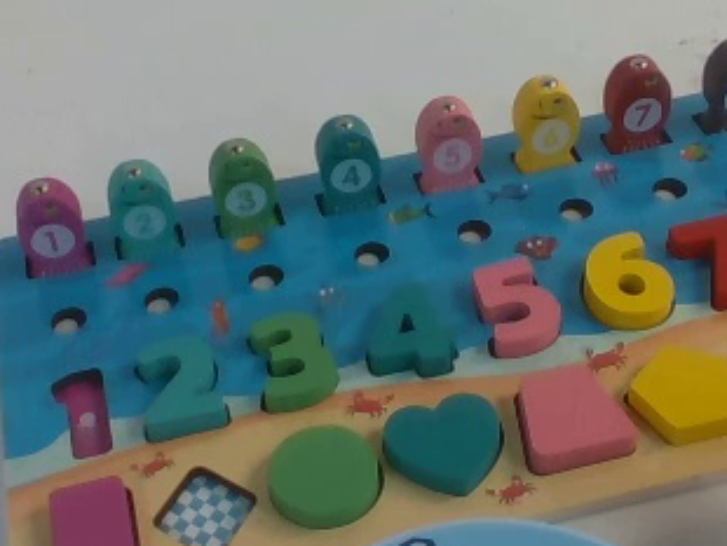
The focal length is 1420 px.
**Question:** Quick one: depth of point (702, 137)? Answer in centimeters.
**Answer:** Maybe 55.6 cm.

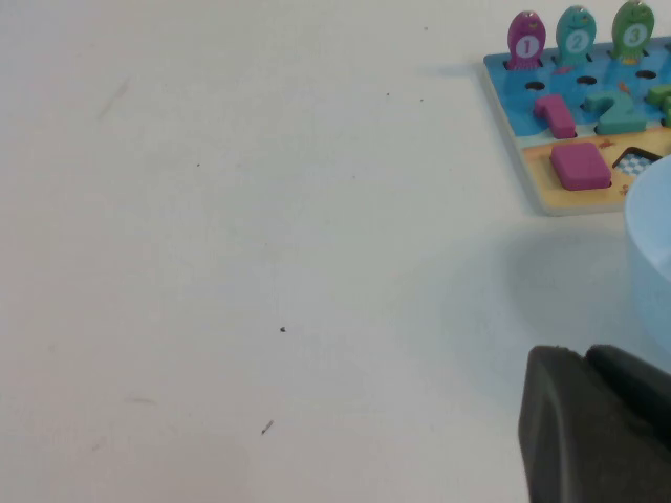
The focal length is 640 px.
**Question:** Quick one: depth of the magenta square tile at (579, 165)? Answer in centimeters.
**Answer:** Maybe 34.1 cm.

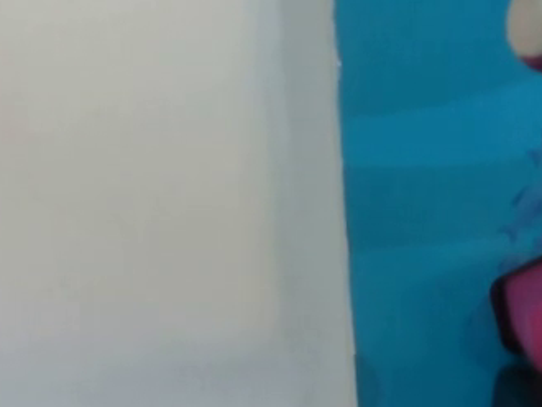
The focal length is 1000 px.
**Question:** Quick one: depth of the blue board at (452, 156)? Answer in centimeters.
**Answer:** Maybe 11.1 cm.

